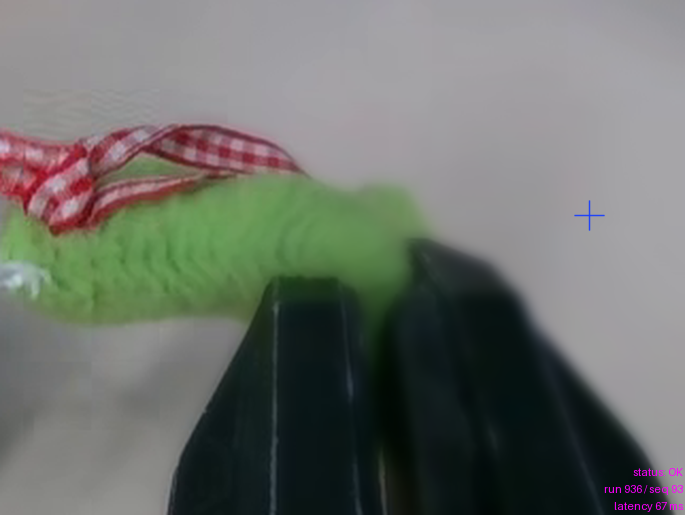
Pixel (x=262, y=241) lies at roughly 91 millimeters from the camera.
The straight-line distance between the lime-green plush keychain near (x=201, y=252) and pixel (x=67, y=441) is 138 millimeters.
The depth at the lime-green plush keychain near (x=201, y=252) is 95 millimeters.
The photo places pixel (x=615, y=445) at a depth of 66 millimeters.
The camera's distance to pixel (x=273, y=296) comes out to 79 millimeters.
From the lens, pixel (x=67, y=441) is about 213 millimeters away.
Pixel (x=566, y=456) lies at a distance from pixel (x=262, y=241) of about 40 millimeters.
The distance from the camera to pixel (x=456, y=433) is 67 millimeters.
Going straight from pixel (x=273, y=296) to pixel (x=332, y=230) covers 13 millimeters.
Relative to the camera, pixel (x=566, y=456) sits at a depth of 65 millimeters.
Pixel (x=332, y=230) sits 88 millimeters from the camera.
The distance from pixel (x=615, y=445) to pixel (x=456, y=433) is 12 millimeters.
